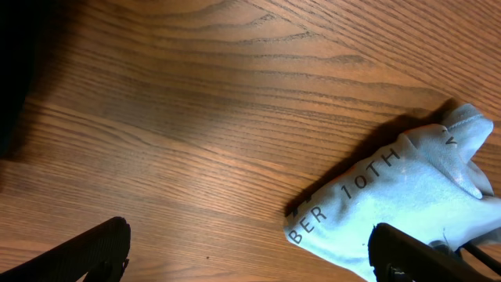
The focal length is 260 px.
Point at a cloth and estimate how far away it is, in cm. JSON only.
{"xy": [416, 188], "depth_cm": 22.8}
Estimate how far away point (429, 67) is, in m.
0.220
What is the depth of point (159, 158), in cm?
23.2
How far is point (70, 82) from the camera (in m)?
0.193
